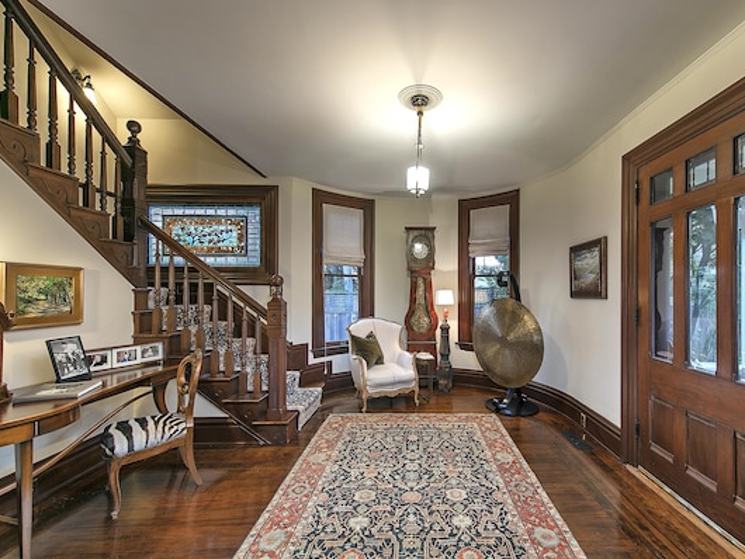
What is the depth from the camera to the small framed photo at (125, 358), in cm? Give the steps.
Edges: (111, 358), (139, 358)
Physical size across the view ≈ 19.1 cm
Size in the image = 139 − 111 = 28 px
Focal length ≈ 350 px
Depth = focal length × physical size / size in the image = 350 × 19.1 / 28 = 238.8 cm
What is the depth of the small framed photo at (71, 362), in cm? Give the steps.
Edges: (63, 337), (75, 381)
Physical size across the view ≈ 27.3 cm
Size in the image = √((75 − 63)² + (381 − 337)²) = 46 px
Depth = focal length × physical size / size in the image = 350 × 27.3 / 46 = 207.7 cm
